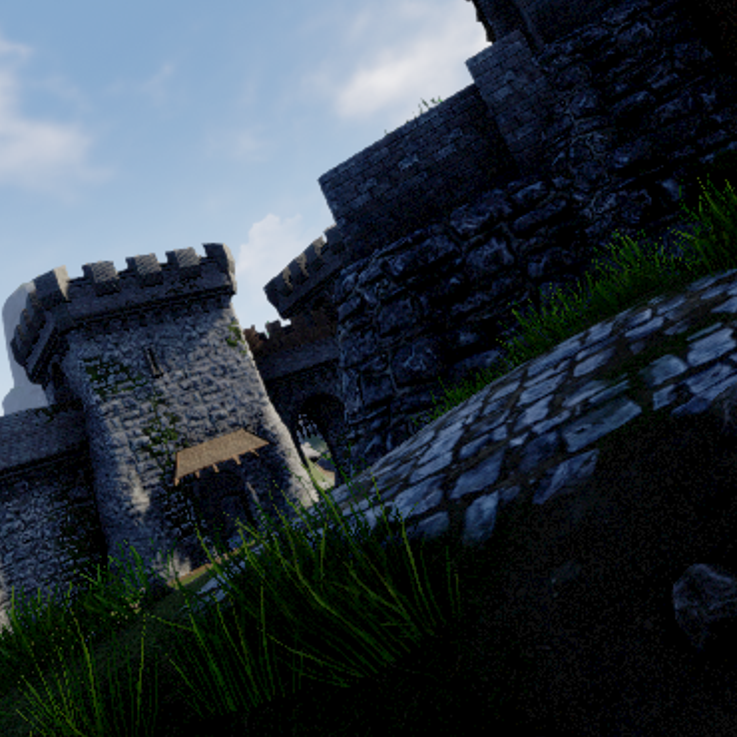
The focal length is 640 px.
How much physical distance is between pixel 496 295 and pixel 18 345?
122ft

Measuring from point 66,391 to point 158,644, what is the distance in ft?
117

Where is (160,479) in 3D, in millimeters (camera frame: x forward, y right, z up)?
(33523, -10982, -5662)

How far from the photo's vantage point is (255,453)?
118 ft

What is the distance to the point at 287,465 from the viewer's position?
3740 cm

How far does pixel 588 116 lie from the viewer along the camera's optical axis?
9.73m

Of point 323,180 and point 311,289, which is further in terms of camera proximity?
point 311,289

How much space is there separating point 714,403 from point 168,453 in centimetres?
3432

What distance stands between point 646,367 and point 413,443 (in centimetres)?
195

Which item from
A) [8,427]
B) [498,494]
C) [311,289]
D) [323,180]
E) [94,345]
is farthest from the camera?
[311,289]

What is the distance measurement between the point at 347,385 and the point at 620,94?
6287mm

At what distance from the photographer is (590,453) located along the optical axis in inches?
105

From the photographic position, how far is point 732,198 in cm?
411

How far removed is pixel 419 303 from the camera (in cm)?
1019

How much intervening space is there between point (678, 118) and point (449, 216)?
3.65 m

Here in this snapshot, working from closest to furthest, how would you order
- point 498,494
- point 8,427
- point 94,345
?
point 498,494, point 8,427, point 94,345

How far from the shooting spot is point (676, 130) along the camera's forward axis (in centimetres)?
946

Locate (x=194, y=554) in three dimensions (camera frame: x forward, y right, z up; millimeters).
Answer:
(33494, -9062, -9401)

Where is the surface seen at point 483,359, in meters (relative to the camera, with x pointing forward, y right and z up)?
(9.83, 1.69, 0.18)

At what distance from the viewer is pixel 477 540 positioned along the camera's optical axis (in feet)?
8.71

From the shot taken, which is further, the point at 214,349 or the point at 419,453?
the point at 214,349

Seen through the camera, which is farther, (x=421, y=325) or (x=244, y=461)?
(x=244, y=461)

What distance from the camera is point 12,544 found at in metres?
29.8
